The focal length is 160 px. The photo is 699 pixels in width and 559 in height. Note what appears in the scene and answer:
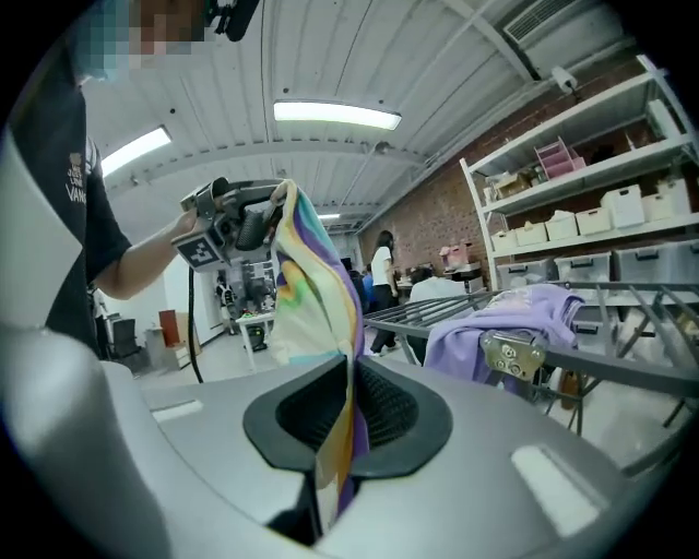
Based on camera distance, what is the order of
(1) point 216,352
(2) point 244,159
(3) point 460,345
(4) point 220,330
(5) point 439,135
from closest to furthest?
(3) point 460,345 → (2) point 244,159 → (5) point 439,135 → (1) point 216,352 → (4) point 220,330

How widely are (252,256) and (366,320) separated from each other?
1.802ft

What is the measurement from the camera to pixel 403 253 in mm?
3529

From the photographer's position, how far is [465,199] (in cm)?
191.1

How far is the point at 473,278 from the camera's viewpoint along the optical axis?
5.776ft

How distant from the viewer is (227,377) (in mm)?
1682

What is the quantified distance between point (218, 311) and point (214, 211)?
5.629m

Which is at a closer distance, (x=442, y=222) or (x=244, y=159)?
(x=244, y=159)

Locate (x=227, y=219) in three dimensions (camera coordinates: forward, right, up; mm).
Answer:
(183, -165, 75)

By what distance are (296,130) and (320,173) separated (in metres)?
1.007

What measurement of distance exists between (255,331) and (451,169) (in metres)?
4.176

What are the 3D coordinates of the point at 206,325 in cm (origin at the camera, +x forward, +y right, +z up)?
(332.5, -370.8, -127.8)

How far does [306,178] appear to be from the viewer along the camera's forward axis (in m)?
2.613

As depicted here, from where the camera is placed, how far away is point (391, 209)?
143.14 inches

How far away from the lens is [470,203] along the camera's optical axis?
6.130ft

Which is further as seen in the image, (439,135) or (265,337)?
(265,337)

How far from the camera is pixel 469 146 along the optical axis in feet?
5.231

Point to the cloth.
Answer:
[347,425]
